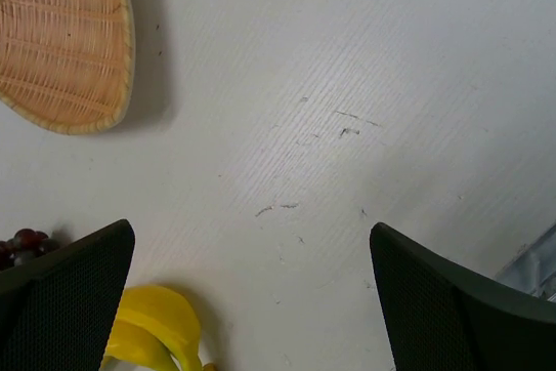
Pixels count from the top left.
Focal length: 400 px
(1) If the banana @ column 155, row 307 were pushed sideways toward the image's middle, would it go right or left?
Solution: Right.
(2) To get the banana @ column 155, row 307 more centred, should the arm rotate the camera a bit right?
Solution: No.
(3) To get the fruit bowl @ column 52, row 50 more centred, should the arm rotate the camera a bit left?
Solution: Yes.
